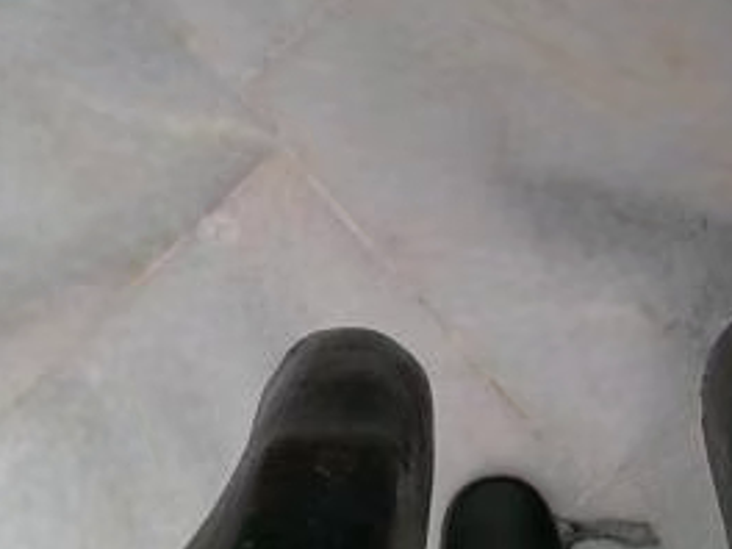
- distance from camera to the spot at pixel 530,220 (cm)? Leave out the unit.
= 64.7
- The spot at pixel 250,212 is how far from the spot at pixel 519,62 (cm)? Leave out the unit.
= 17.8
- Between the spot at pixel 431,206 and the spot at pixel 575,431, what's the distance (cm)? Leave out the unit.
= 15.3
- What's the distance from my viewpoint to the spot at pixel 575,431 (cm)? Leave out the unit.
= 63.3
